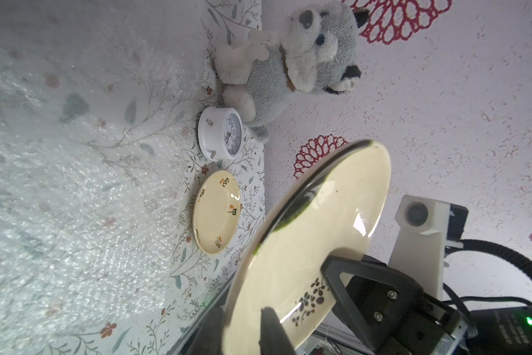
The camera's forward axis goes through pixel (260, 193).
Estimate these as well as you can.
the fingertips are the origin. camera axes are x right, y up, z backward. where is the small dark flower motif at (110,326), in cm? (-15.9, -9.4, -16.1)
